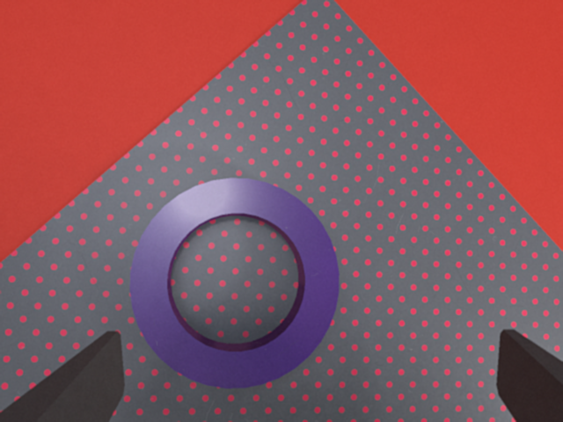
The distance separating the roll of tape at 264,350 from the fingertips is 16.9 cm.
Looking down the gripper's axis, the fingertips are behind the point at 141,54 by 21.1 cm.
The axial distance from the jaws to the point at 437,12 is 24.8 cm.
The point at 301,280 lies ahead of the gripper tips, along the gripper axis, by 17.7 cm.
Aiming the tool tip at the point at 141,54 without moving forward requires 9.6 cm to the left and 8.9 cm up.
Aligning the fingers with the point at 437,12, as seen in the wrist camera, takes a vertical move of 11.9 cm up.
